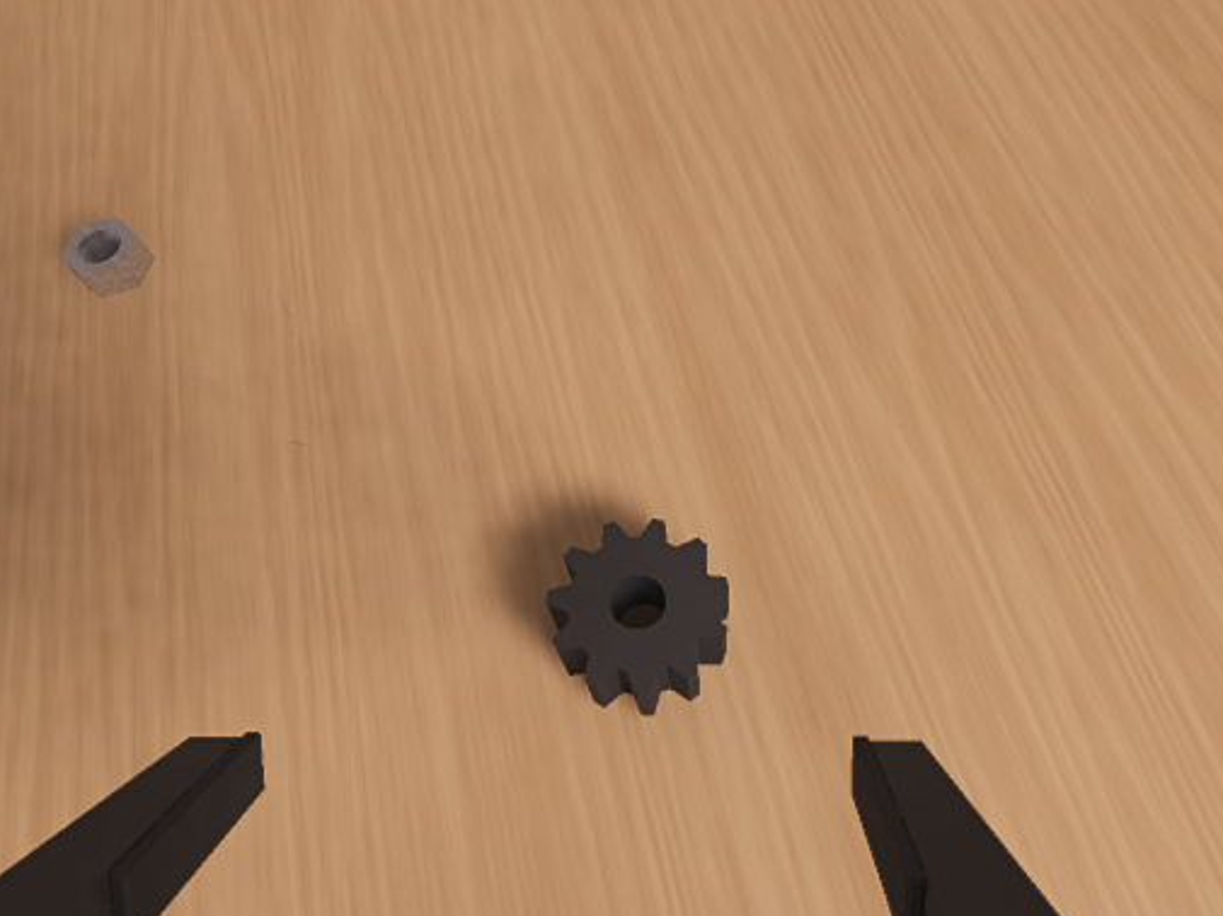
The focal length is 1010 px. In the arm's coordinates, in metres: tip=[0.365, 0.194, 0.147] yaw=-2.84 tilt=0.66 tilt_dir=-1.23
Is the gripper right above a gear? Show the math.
Gear: at (626, 590)
Where the gripper would land if lowered straight down: (608, 835)
Gap right in the image ≈ 0.003 m
Gap up in the image ≈ 0.043 m
Image right, in the arm's axes = (cos(yaw), sin(yaw)) = (cos(-2.84), sin(-2.84)) = (-0.955, -0.297)
Image up, in the arm's axes = (-sin(yaw), cos(yaw)) = (0.297, -0.955)
Move = gap right × image right + gap up × image up = 0.003 × (-0.955, -0.297) + 0.043 × (0.297, -0.955) = (0.010, -0.042) m
Goal = tip + move = (0.365, 0.194) + (0.010, -0.042) = (0.375, 0.152) m
Length of the move = √(0.010² + (-0.042)²) = 0.043 m
Lined up (within 0.02 m)? 0.043 ≥ 0.02, so no
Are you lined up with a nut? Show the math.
Nut: at (100, 248)
Where the gripper would land if lowered straight down: (608, 835)
Gap right in the image ≈ -0.129 m
Gap up in the image ≈ 0.135 m
Image right, in the arm's axes = (cos(yaw), sin(yaw)) = (cos(-2.84), sin(-2.84)) = (-0.955, -0.297)
Image up, in the arm's axes = (-sin(yaw), cos(yaw)) = (0.297, -0.955)
Move = gap right × image right + gap up × image up = -0.129 × (-0.955, -0.297) + 0.135 × (0.297, -0.955) = (0.163, -0.091) m
Goal = tip + move = (0.365, 0.194) + (0.163, -0.091) = (0.528, 0.103) m
Length of the move = √(0.163² + (-0.091)²) = 0.187 m
Lined up (within 0.02 m)? 0.187 ≥ 0.02, so no
